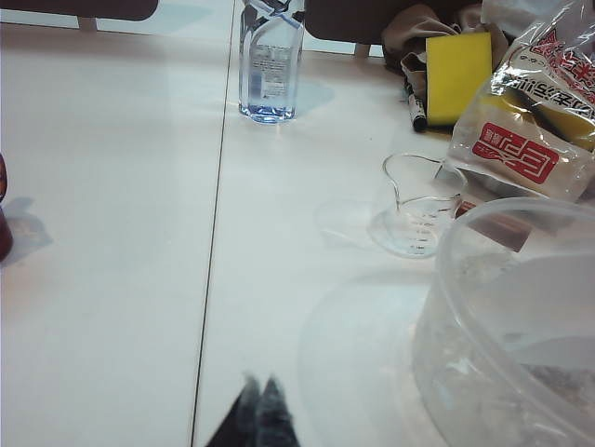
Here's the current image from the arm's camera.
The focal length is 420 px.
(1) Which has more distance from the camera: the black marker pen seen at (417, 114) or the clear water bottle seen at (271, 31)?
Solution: black marker pen
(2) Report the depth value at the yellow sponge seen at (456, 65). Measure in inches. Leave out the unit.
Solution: 18.6
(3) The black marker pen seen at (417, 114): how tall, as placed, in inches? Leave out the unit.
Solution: 0.7
